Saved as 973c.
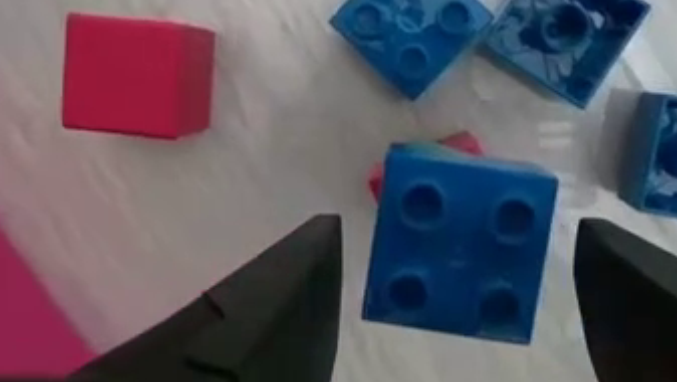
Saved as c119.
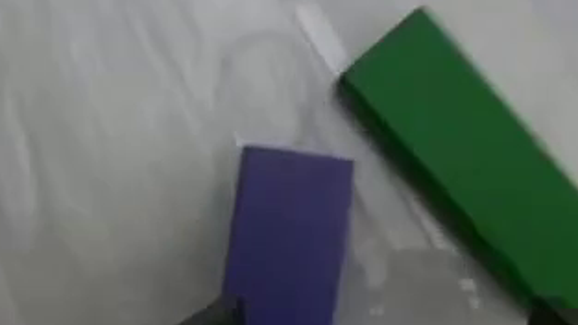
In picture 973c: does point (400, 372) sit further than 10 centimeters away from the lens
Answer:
yes
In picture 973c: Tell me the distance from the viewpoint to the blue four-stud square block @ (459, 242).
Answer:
The blue four-stud square block @ (459, 242) has a depth from the camera of 11 centimeters.
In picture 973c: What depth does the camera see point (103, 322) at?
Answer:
The camera's distance to point (103, 322) comes out to 22 centimeters.
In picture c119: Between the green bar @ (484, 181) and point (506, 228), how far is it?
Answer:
The estimated distance from the green bar @ (484, 181) to point (506, 228) is 1 centimeter.
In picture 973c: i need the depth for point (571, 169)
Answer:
The camera is separated from point (571, 169) by 20 centimeters.
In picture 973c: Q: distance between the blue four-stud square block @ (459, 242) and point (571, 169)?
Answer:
The 3D distance between the blue four-stud square block @ (459, 242) and point (571, 169) comes to 10 centimeters.
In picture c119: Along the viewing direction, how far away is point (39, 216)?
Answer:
Point (39, 216) has a depth from the camera of 14 centimeters.
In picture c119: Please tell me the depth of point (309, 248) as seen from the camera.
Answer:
The depth of point (309, 248) is 13 centimeters.
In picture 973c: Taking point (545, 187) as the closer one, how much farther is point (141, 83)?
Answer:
Along the depth axis, point (141, 83) lies beyond point (545, 187) by 7 centimeters.
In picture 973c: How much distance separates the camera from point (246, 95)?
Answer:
The distance from the camera to point (246, 95) is 20 centimeters.
